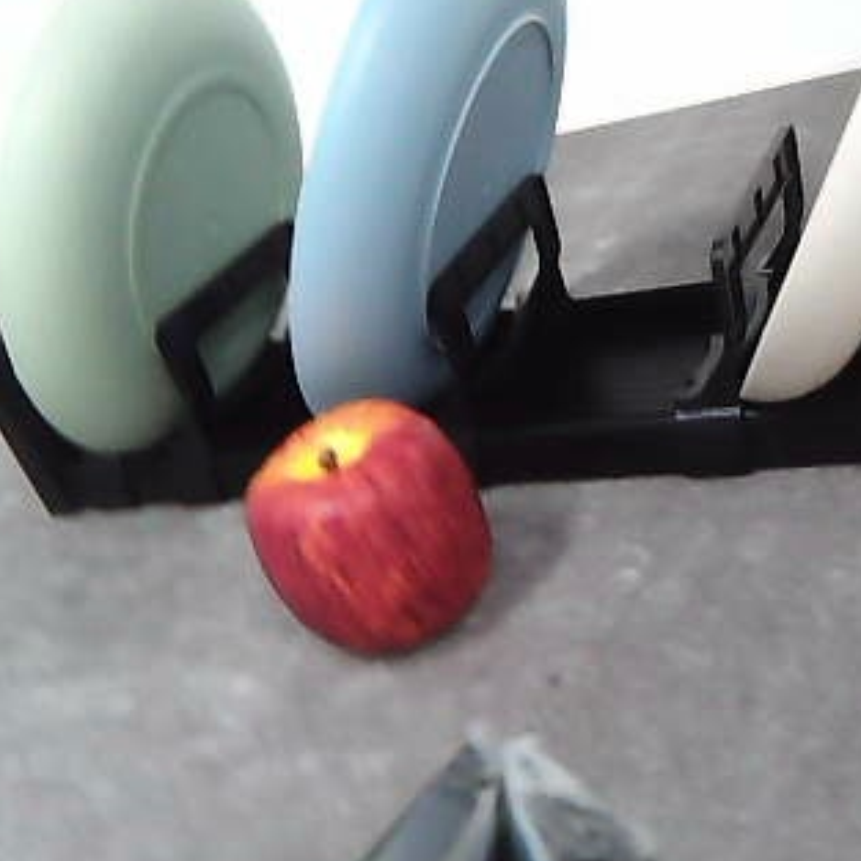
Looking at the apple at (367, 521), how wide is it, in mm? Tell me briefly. Edge to edge, the apple at (367, 521) spans 67 millimetres.
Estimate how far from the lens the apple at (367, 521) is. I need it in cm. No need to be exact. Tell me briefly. The apple at (367, 521) has a depth from the camera of 35 centimetres.
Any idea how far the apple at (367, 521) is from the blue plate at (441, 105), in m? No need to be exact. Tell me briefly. The apple at (367, 521) and the blue plate at (441, 105) sit about 0.13 metres from each other.
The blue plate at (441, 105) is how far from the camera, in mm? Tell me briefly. Looking through the camera, the blue plate at (441, 105) is about 367 millimetres away.
